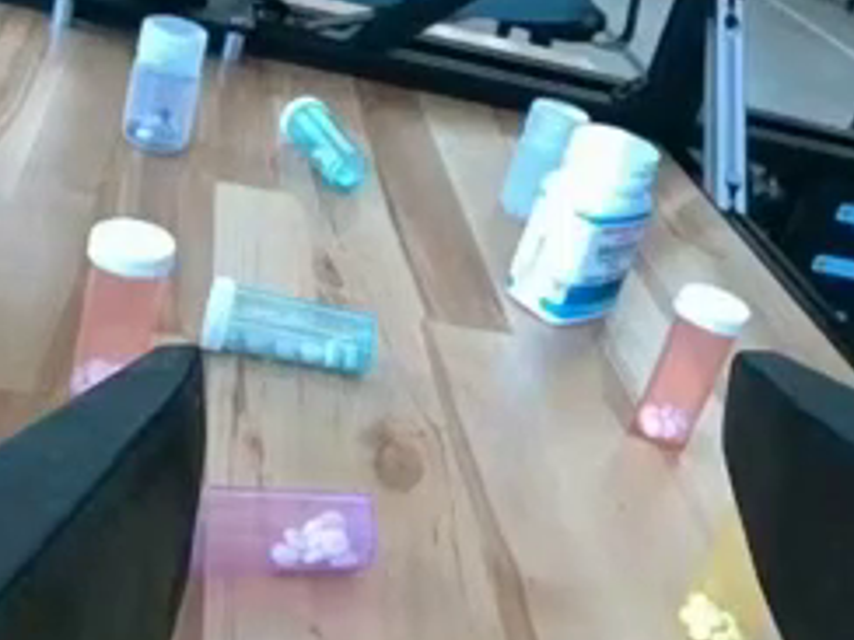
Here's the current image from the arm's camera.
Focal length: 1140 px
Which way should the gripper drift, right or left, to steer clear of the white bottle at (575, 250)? left
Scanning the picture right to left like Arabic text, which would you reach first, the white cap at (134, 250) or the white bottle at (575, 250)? the white bottle
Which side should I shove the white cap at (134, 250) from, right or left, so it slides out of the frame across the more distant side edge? left
